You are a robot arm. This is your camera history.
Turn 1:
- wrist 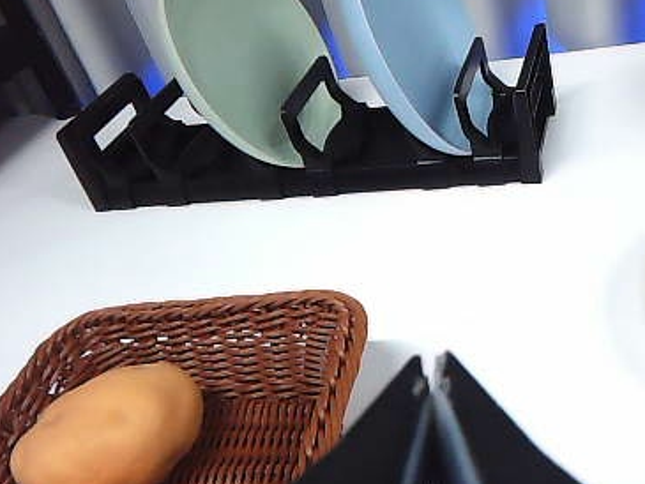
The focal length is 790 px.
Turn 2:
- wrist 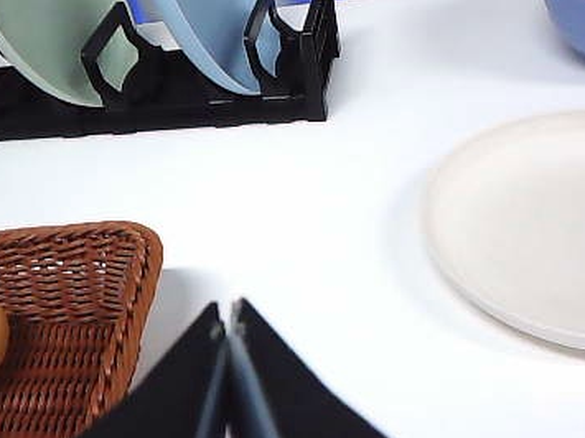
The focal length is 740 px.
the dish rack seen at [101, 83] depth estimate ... 623 mm
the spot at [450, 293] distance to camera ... 448 mm
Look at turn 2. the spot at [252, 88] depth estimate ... 608 mm
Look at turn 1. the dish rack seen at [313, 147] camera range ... 625 mm
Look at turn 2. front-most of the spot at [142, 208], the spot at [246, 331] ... the spot at [246, 331]
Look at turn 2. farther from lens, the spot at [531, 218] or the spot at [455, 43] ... the spot at [455, 43]
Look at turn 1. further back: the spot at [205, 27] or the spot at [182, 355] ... the spot at [205, 27]
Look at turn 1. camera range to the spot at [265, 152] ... 627 mm
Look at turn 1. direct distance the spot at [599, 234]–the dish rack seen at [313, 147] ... 239 mm
